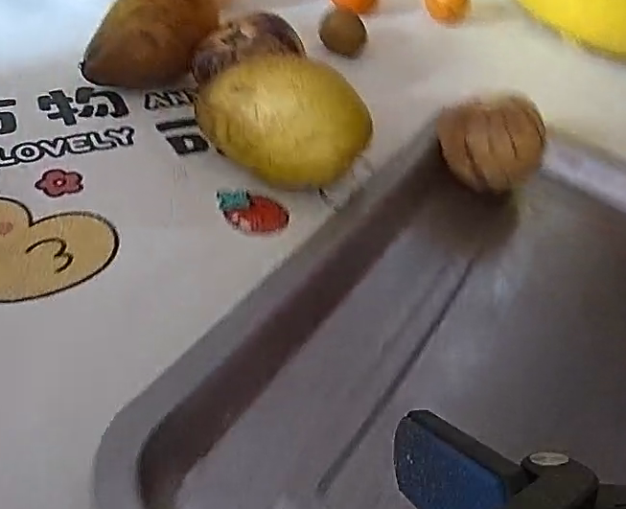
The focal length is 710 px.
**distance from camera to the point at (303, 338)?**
24 centimetres

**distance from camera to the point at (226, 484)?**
19 centimetres

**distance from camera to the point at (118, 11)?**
32 centimetres

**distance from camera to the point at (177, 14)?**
32 centimetres

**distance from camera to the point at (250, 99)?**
28 centimetres

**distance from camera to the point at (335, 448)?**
21 centimetres

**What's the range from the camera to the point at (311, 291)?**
25 centimetres

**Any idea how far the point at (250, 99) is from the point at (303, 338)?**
10 centimetres

